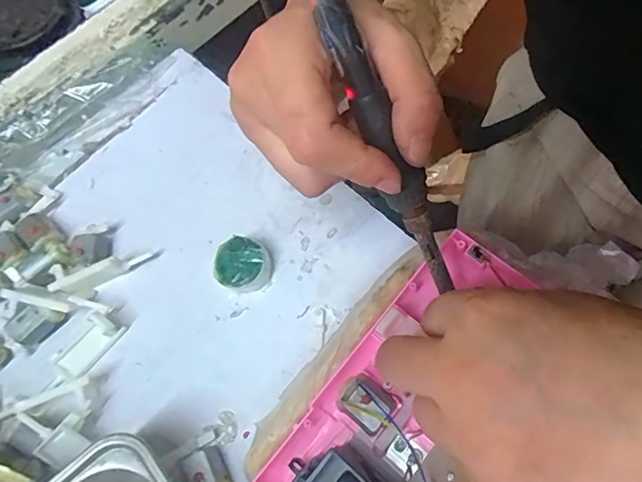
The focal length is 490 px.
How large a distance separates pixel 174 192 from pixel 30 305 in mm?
106

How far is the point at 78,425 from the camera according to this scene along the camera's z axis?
0.302 meters

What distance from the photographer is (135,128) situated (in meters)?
0.389

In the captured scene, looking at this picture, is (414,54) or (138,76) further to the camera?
(138,76)

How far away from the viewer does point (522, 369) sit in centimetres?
15.2

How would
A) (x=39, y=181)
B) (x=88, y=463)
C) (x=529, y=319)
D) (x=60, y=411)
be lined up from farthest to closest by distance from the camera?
(x=39, y=181)
(x=60, y=411)
(x=88, y=463)
(x=529, y=319)

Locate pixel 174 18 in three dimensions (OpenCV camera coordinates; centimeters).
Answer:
(-11.3, -17.9, 41.3)

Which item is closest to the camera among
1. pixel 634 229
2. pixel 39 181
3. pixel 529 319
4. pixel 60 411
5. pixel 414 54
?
pixel 529 319

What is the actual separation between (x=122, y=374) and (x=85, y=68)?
0.228 m

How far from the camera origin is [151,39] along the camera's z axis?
1.345 ft

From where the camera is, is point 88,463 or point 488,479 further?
point 88,463

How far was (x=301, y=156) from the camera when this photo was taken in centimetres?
18.7

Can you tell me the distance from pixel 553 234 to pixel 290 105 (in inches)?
10.51

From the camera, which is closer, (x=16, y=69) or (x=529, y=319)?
(x=529, y=319)

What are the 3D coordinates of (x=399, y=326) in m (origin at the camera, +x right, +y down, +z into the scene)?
(0.043, 0.045, 0.256)

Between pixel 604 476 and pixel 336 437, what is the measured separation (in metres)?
0.139

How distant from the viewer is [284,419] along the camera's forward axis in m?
0.254

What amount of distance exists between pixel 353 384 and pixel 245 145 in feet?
0.643

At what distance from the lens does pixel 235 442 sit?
0.960 feet

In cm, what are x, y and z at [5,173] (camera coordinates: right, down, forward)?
(-21.3, -4.8, 38.2)

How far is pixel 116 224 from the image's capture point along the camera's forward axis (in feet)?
1.182

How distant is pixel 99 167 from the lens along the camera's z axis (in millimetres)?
383

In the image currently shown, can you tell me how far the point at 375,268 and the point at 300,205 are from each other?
6.8 cm
